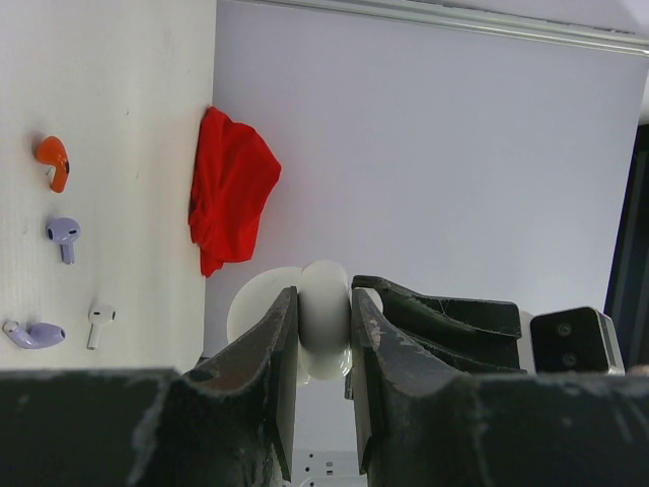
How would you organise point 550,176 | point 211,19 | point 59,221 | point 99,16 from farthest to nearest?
1. point 550,176
2. point 211,19
3. point 99,16
4. point 59,221

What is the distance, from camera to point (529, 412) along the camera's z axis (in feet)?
0.106

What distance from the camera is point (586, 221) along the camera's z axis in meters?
0.885

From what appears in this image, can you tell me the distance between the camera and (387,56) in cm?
78.1

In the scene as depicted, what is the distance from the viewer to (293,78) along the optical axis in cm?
76.7

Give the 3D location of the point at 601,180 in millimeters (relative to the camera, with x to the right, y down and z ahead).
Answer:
(607, -140, 876)

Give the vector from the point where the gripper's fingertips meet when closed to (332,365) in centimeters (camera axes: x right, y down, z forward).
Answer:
(0.3, 2.5, -0.5)

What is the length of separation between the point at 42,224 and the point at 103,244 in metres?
0.081

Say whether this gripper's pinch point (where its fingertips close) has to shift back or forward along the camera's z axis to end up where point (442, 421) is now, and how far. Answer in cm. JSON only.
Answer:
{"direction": "back", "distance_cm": 10.4}

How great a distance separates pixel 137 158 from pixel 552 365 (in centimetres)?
36.0

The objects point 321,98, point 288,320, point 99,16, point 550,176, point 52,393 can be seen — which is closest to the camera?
point 52,393

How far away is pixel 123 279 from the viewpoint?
336 millimetres

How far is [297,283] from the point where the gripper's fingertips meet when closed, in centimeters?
1.5

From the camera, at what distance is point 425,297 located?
0.652 feet

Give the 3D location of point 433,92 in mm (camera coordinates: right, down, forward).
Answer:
(209, -305, 802)

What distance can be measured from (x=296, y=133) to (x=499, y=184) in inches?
17.47

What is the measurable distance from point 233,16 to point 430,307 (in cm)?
74.8

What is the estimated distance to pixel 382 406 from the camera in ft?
0.254

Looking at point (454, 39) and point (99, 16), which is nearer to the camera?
point (99, 16)

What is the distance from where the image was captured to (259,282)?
0.525ft

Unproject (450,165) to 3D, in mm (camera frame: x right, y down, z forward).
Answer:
(251, -161, 827)

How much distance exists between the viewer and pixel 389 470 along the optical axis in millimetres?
73

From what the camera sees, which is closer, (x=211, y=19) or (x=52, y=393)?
(x=52, y=393)

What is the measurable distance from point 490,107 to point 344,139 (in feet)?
1.037

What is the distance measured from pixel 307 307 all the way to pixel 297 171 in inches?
26.39

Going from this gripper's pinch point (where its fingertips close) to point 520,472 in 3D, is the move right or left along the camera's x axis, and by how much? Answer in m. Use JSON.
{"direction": "right", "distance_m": 0.018}
